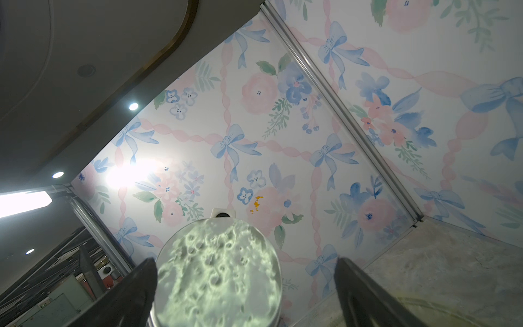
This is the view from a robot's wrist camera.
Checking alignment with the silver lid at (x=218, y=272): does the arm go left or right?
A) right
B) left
B) left

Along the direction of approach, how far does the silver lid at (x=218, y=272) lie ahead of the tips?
0.7 cm

